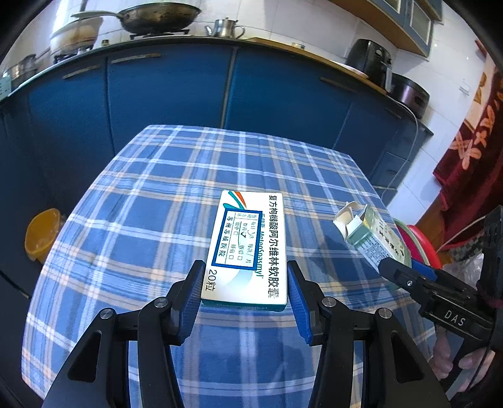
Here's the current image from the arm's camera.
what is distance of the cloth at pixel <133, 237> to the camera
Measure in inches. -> 7.6 inches
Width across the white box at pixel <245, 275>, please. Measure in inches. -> 1.9 inches
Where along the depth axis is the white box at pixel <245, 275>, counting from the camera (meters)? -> 0.106 meters
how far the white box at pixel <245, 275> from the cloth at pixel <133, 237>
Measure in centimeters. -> 15.5 centimeters
